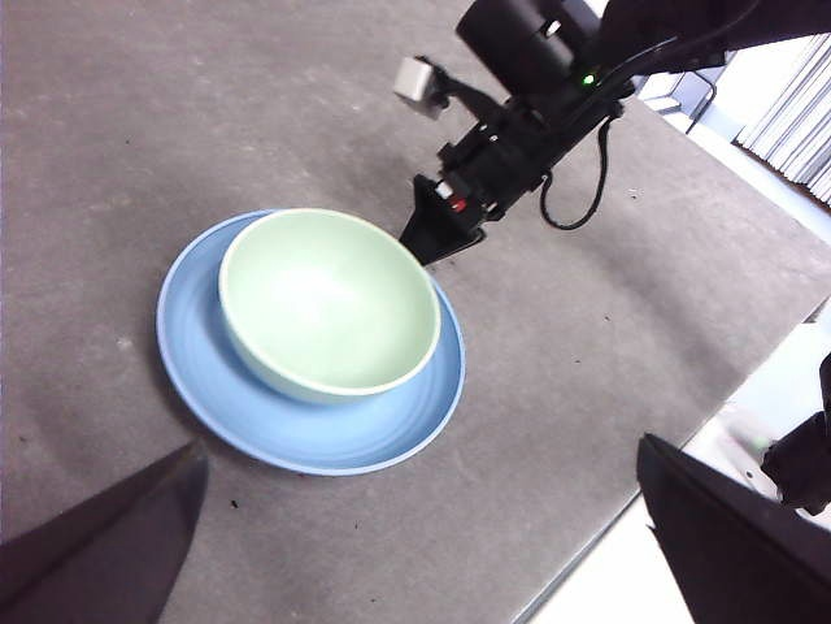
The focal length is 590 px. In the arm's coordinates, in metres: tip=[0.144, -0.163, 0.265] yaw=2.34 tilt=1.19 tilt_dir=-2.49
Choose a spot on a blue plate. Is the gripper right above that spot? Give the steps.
Blue plate: pixel (370, 434)
Spot straight below the gripper: below the image
Offset right in the image: about 0.029 m
Offset up in the image: about 0.159 m
Image right, in the arm's axes = (cos(yaw), sin(yaw)) = (cos(2.34), sin(2.34)) = (-0.696, 0.718)
Image up, in the arm's axes = (-sin(yaw), cos(yaw)) = (-0.718, -0.696)
Move = offset right * image right + offset up * image up = 0.029 * (-0.696, 0.718) + 0.159 * (-0.718, -0.696) = (-0.134, -0.090) m
Target = tip + move = (0.144, -0.163) + (-0.134, -0.090) = (0.010, -0.253) m
Length of the move = sqrt((-0.134)^2 + (-0.090)^2) = 0.161 m
Lined up (within 0.02 m)? 0.161 >= 0.02, so no
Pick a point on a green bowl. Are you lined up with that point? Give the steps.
Green bowl: pixel (330, 306)
Spot straight below the gripper: below the image
Offset right in the image: about -0.013 m
Offset up in the image: about 0.248 m
Image right, in the arm's axes = (cos(yaw), sin(yaw)) = (cos(2.34), sin(2.34)) = (-0.696, 0.718)
Image up, in the arm's axes = (-sin(yaw), cos(yaw)) = (-0.718, -0.696)
Move = offset right * image right + offset up * image up = -0.013 * (-0.696, 0.718) + 0.248 * (-0.718, -0.696) = (-0.169, -0.182) m
Target = tip + move = (0.144, -0.163) + (-0.169, -0.182) = (-0.025, -0.345) m
Length of the move = sqrt((-0.169)^2 + (-0.182)^2) = 0.248 m
Lined up (within 0.02 m)? 0.248 >= 0.02, so no
